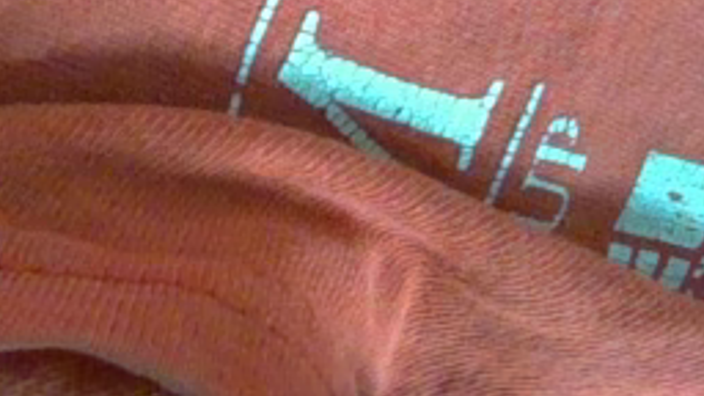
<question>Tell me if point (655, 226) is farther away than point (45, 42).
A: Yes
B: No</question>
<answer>A</answer>
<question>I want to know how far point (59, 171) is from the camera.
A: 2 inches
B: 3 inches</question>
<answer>B</answer>
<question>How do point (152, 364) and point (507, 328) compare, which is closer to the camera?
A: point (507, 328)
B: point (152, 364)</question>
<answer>B</answer>
